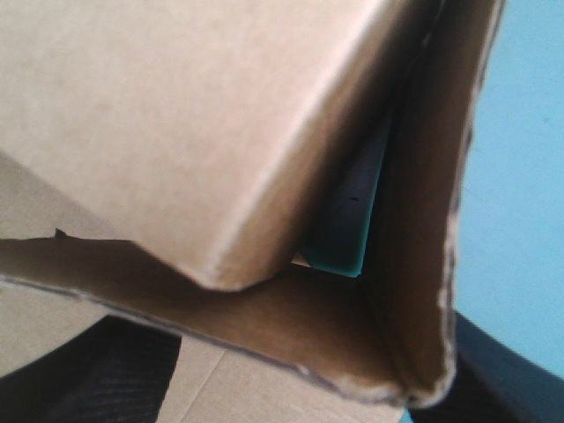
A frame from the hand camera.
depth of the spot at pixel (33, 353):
27 cm.
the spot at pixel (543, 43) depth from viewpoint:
23 cm.
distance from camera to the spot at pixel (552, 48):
23 cm.
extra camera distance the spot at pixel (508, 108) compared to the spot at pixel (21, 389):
17 cm.
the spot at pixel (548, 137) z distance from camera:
23 cm.
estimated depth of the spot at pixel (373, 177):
24 cm.
